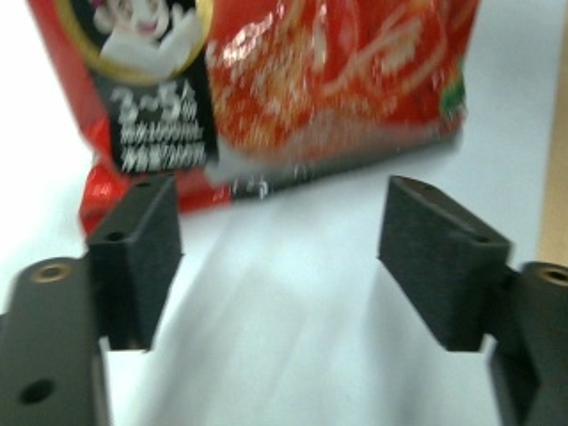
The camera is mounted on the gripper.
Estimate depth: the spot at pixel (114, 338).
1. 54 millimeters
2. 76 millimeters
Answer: 2
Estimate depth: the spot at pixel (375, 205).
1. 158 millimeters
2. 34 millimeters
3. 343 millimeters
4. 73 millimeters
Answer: 1
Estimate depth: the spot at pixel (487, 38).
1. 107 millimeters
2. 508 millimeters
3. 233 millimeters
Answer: 3
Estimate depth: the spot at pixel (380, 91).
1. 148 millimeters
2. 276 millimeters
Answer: 1
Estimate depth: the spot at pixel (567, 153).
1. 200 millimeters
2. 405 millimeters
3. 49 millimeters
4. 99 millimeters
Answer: 1
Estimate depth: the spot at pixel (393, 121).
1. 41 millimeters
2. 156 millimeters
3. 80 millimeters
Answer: 2
